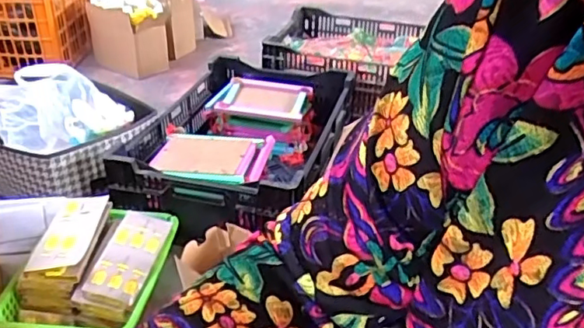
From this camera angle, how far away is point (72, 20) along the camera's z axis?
2200 mm

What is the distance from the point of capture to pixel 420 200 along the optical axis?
0.877 feet

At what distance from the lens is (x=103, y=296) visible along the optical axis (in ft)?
3.119

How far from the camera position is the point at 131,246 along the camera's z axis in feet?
3.384

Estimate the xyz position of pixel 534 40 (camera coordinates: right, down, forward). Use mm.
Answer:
(91, -46, 214)

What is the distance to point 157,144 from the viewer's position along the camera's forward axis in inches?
52.37

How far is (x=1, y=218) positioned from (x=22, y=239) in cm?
6.2

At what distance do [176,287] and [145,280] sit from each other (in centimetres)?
18.0

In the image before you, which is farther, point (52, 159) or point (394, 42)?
point (394, 42)

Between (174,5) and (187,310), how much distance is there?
1.951 m

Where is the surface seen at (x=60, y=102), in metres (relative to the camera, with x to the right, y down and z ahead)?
(-0.560, -0.149, 1.384)

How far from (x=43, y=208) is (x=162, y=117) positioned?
1.097 ft

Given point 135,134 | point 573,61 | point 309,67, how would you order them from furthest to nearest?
1. point 309,67
2. point 135,134
3. point 573,61

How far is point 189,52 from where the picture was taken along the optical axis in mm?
2235

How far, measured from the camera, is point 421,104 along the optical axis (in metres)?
0.259

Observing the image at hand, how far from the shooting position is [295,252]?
1.099 feet

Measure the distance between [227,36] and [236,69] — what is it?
2.957 feet

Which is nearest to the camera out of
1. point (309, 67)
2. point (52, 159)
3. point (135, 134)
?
point (52, 159)

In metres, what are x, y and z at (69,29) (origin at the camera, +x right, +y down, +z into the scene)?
(-0.834, -0.503, 2.152)

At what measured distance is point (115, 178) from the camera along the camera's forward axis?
1.167m

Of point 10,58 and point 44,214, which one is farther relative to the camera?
point 10,58

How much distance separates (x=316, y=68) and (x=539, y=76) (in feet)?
4.596
